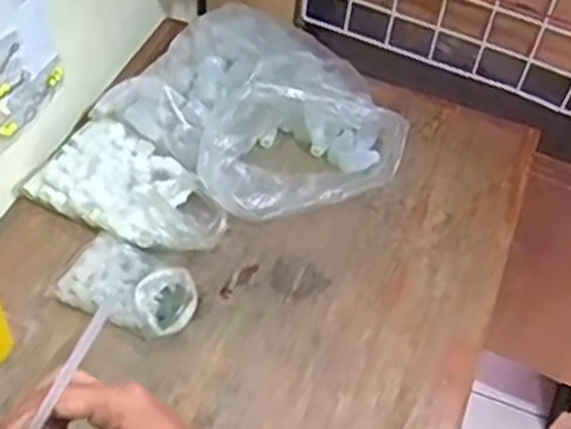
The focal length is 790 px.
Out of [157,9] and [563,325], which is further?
[563,325]

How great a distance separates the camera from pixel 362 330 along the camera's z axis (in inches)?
29.56

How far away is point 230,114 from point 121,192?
138 mm

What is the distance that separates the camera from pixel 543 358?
4.307ft

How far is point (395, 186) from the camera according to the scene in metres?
0.856

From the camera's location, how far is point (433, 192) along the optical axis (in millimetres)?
864

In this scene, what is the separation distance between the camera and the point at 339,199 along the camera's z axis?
822mm

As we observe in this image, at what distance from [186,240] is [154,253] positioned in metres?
0.036

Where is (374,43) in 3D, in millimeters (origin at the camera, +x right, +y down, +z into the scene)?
(112, -216, 1011)

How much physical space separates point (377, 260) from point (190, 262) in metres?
0.190

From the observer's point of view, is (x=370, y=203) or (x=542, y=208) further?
(x=542, y=208)

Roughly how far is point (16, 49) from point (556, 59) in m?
0.596

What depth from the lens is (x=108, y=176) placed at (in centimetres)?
79.9

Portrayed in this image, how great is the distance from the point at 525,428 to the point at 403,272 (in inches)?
32.27

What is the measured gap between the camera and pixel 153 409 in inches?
16.69

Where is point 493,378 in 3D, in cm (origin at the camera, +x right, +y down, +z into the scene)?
(38.7, 30.4, 146.3)

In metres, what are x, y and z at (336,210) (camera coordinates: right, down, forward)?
(0.054, -0.005, 0.836)

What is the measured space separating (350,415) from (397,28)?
0.504 metres

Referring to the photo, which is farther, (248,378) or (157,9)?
(157,9)

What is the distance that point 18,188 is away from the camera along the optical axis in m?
0.802

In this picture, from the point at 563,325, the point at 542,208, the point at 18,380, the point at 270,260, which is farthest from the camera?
the point at 563,325

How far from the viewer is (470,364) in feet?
2.389

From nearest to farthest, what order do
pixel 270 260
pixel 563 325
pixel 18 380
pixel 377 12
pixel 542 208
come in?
pixel 18 380
pixel 270 260
pixel 377 12
pixel 542 208
pixel 563 325
